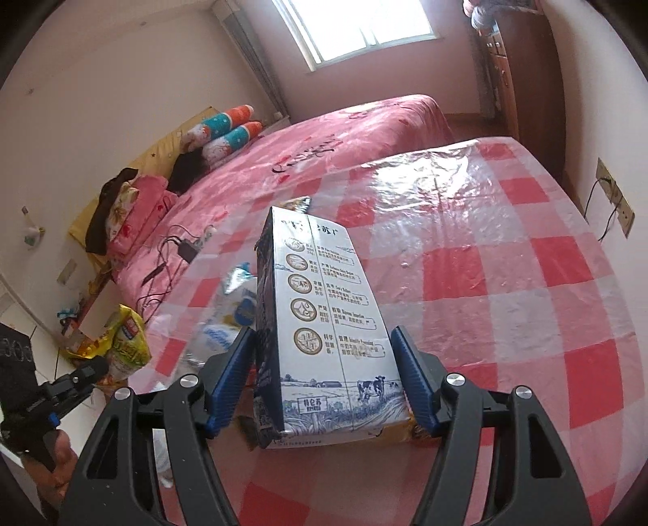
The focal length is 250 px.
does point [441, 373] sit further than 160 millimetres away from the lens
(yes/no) No
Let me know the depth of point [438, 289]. I'd say 193 millimetres.
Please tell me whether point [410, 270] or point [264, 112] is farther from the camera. point [264, 112]
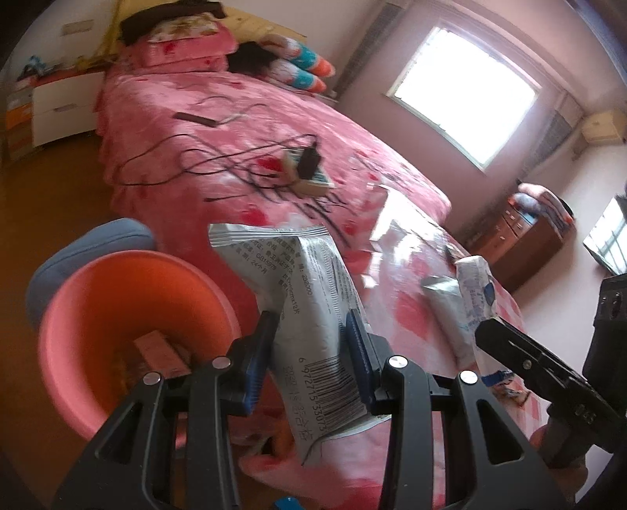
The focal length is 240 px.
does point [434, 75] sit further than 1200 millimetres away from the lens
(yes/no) Yes
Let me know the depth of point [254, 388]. I'd say 73 millimetres.
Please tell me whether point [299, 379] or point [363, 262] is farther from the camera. point [363, 262]
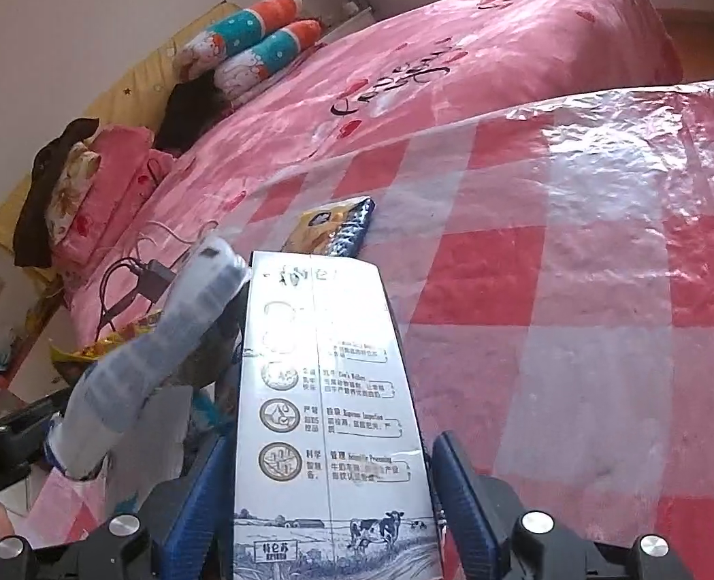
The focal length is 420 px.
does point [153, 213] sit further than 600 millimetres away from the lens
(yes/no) Yes
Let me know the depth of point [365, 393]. I'd say 117 millimetres.
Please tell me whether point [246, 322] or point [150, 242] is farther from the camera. point [150, 242]
